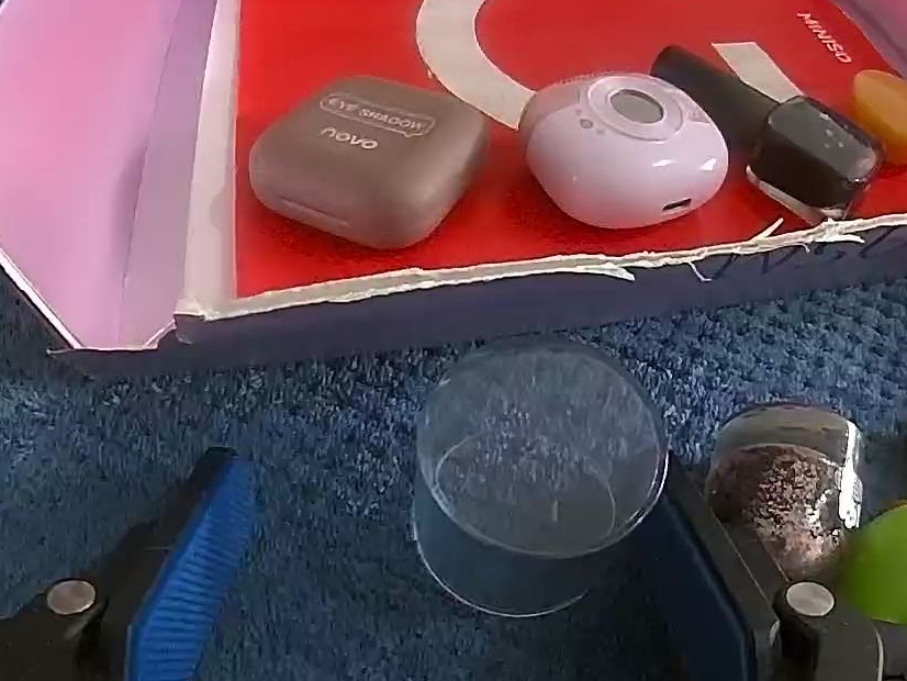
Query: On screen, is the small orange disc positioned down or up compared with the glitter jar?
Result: up
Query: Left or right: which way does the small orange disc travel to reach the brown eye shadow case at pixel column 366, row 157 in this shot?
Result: left
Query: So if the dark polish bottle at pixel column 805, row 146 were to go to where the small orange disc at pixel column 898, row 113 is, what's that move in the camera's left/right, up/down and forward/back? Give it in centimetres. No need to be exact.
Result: right by 5 cm, then up by 2 cm, then forward by 2 cm
